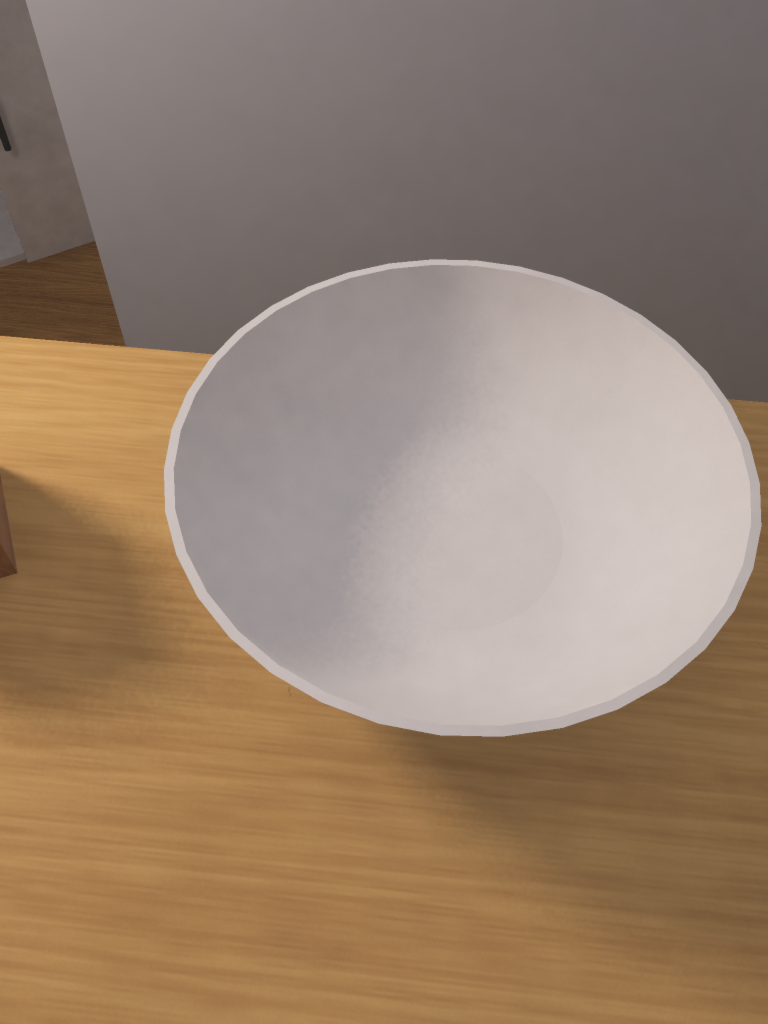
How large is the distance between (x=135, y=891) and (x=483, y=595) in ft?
0.459

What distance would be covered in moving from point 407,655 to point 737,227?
1.847ft

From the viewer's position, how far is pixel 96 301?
1.668m

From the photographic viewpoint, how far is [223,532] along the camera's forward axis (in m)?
0.307

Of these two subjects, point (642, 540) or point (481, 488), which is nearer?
point (642, 540)

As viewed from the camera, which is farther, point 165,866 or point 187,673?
point 187,673

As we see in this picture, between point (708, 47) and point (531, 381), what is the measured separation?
0.394m

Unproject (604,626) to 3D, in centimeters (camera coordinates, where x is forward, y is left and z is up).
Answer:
(30.5, -7.0, -3.6)

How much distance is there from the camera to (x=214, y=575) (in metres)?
0.287

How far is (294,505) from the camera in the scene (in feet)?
1.101

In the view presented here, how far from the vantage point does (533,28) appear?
0.622 meters

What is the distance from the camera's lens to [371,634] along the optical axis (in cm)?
31.1

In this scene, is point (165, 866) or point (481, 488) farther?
point (481, 488)

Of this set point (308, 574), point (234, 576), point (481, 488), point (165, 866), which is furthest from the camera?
point (481, 488)

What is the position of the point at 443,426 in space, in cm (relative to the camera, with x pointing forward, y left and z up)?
(36.2, -2.3, 3.2)

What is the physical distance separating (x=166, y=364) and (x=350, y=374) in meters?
0.080

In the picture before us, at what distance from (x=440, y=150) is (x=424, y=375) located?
40.1cm

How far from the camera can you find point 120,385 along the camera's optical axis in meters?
0.378

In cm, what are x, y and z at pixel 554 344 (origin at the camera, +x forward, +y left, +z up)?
(35.5, -6.3, 6.2)

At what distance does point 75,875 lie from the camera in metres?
0.271

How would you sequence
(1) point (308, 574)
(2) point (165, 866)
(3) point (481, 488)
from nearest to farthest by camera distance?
(2) point (165, 866)
(1) point (308, 574)
(3) point (481, 488)

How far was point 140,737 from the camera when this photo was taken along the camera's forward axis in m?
0.295

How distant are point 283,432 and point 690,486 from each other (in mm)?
142
